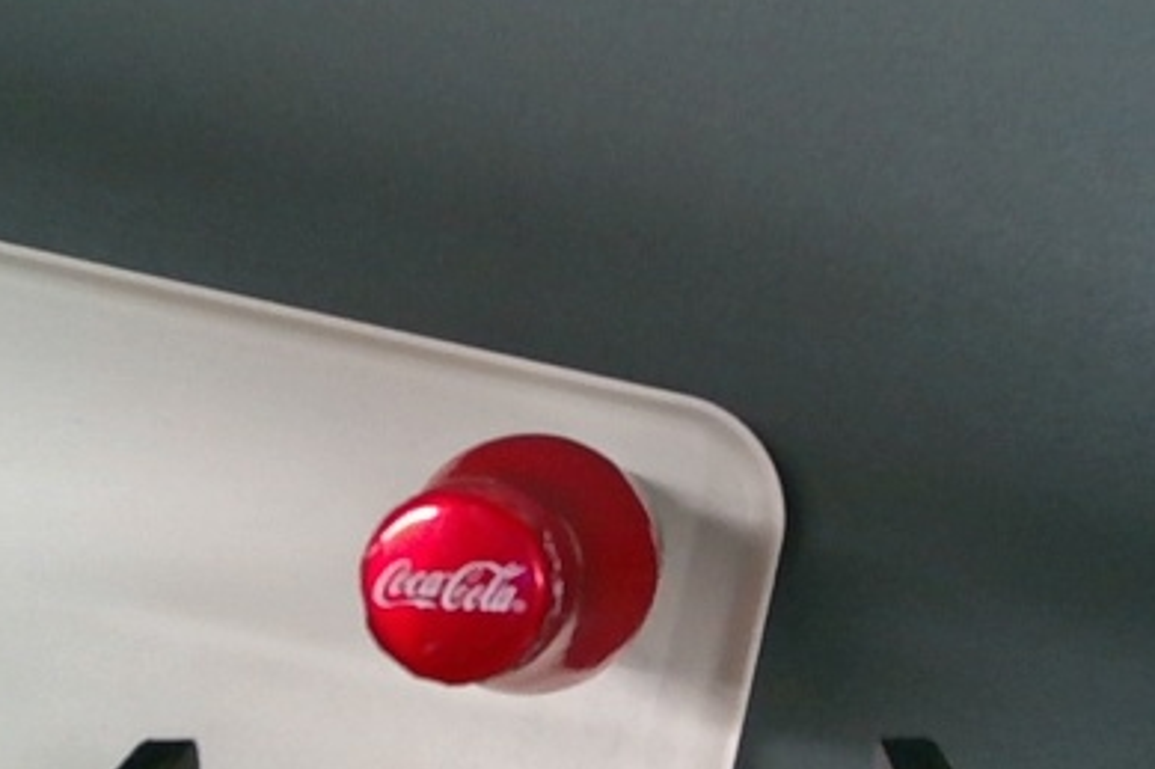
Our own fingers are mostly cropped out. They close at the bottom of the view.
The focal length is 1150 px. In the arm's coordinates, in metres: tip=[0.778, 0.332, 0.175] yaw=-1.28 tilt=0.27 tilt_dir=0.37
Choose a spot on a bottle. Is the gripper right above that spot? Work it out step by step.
Bottle: pixel (509, 580)
Going straight down, the gripper lands at: (560, 691)
Gap right in the image ≈ -0.004 m
Gap up in the image ≈ 0.024 m
Image right, in the arm's axes = (cos(yaw), sin(yaw)) = (cos(-1.28), sin(-1.28)) = (0.287, -0.958)
Image up, in the arm's axes = (-sin(yaw), cos(yaw)) = (0.958, 0.287)
Move = gap right × image right + gap up × image up = -0.004 × (0.287, -0.958) + 0.024 × (0.958, 0.287) = (0.022, 0.011) m
Goal = tip + move = (0.778, 0.332) + (0.022, 0.011) = (0.800, 0.343) m
Distance to move = √(0.022² + 0.011²) = 0.025 m
Lined up (within 0.02 m)? 0.025 ≥ 0.02, so no
